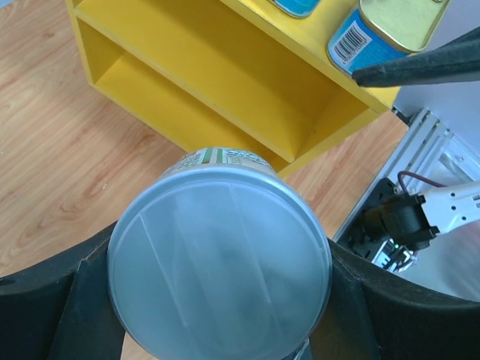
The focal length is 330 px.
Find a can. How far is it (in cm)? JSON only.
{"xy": [220, 268], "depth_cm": 9.4}
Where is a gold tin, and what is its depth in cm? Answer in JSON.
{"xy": [403, 8], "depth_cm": 22.4}
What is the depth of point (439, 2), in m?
0.234
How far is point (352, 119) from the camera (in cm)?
29.7
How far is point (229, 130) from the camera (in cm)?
59.7
